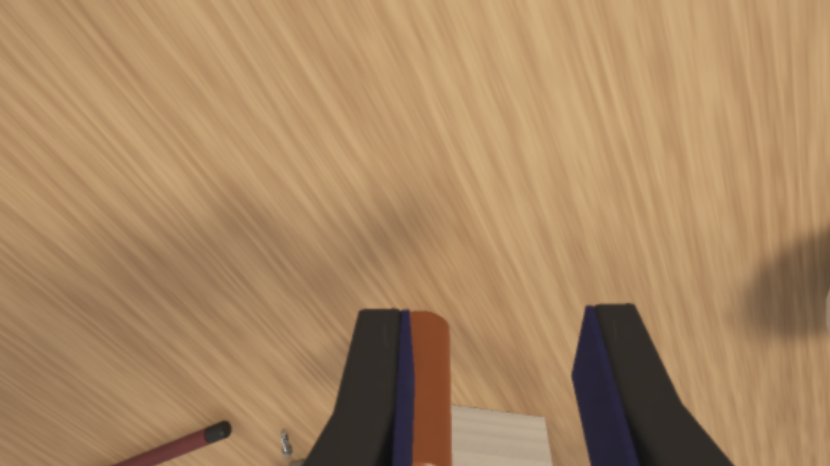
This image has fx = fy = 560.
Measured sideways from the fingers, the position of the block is 1.1 centimetres right.
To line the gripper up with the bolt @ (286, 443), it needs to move 8.2 centimetres left.
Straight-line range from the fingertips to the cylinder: 7.4 centimetres.
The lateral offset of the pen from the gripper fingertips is 14.0 centimetres left.
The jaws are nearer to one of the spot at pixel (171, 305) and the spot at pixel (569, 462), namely the spot at pixel (171, 305).
